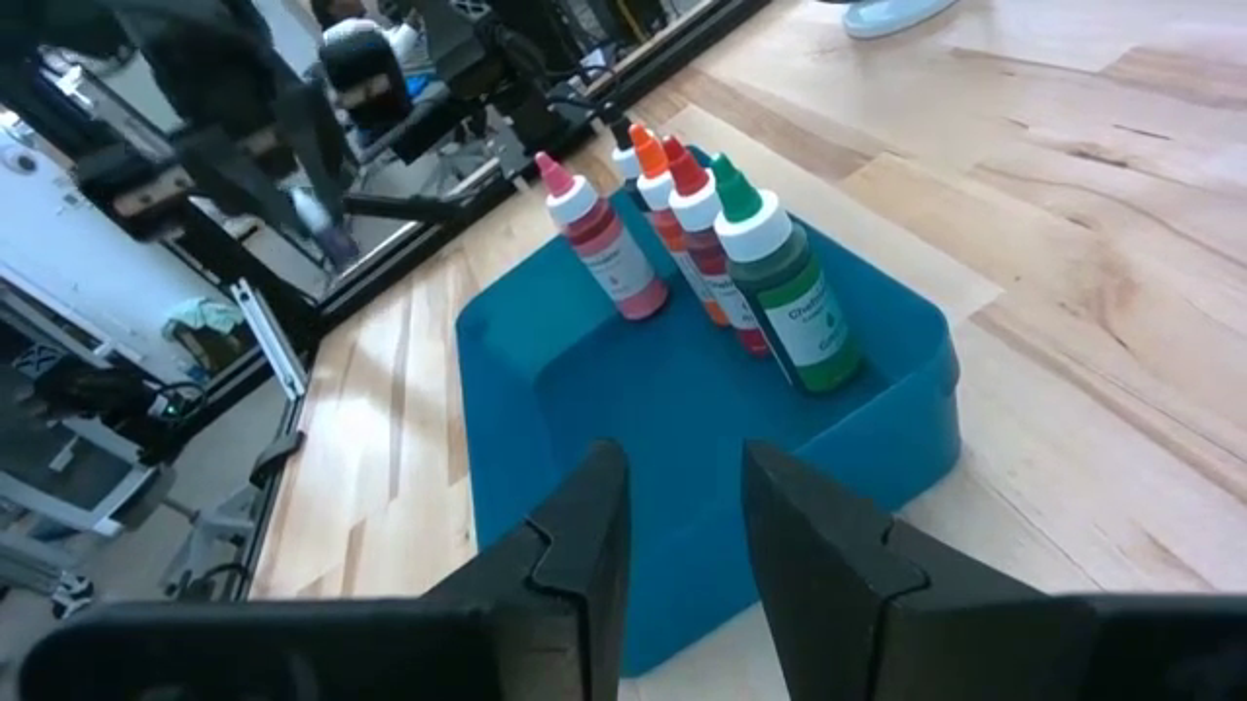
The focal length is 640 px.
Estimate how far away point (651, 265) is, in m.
0.404
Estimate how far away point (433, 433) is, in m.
0.467
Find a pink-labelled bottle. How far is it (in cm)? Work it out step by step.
Pixel: (599, 236)
Endpoints: (540, 152), (653, 313)
Apparent size = sqrt((653 - 540)^2 + (313 - 152)^2) = 197 px
Actual size: about 12.0 cm
Distance from the camera = focal length * actual size / apparent size = 640 * 12.0 / 197 = 39.0 cm
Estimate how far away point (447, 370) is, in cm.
52.1
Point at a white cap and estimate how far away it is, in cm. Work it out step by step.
Pixel: (751, 240)
Endpoints: (724, 246), (784, 210)
Apparent size = sqrt((784 - 724)^2 + (246 - 210)^2) = 70 px
Actual size: about 2.6 cm
Distance from the camera = focal length * actual size / apparent size = 640 * 2.6 / 70 = 23.8 cm
